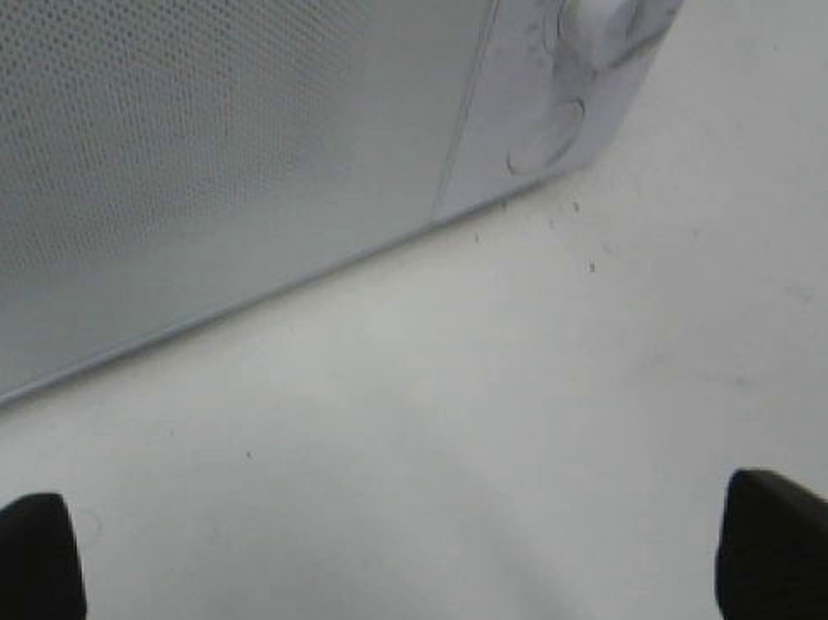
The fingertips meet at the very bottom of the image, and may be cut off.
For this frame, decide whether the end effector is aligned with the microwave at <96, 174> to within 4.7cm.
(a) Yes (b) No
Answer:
b
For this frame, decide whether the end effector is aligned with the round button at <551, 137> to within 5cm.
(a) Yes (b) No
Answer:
b
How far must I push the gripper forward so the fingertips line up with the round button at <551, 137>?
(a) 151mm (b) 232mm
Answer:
b
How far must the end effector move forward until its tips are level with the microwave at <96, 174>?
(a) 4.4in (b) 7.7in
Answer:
a
